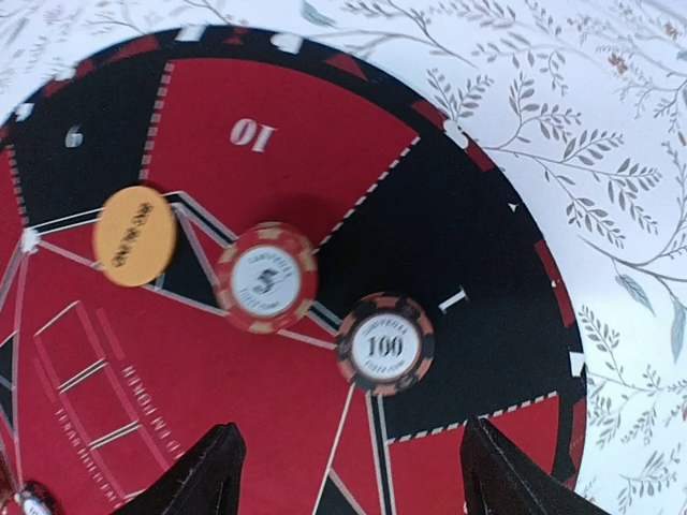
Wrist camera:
1. please estimate depth for the spot at (547, 176)
Answer in cm.
The depth is 16.0 cm.
2. Find the distance between the spot at (547, 176) and the spot at (614, 256). Answer in cm.
5.7 cm
3. What is the depth value of the spot at (208, 293) (cm)?
The camera is 15.9 cm from the spot at (208, 293).
4. Range to the spot at (166, 266) (cm)?
Depth: 15.9 cm.
5. Would you say the spot at (614, 256) sits under 40 cm away from the camera?
yep
6. From this vantage point, how far off is the spot at (393, 158) (cm)?
The spot at (393, 158) sits about 16.0 cm away.
7. What distance is the spot at (392, 69) from the camera at (cm)?
16.4 cm, roughly.
8. depth of the spot at (429, 102)
Answer in cm.
Somewhere near 16.2 cm.
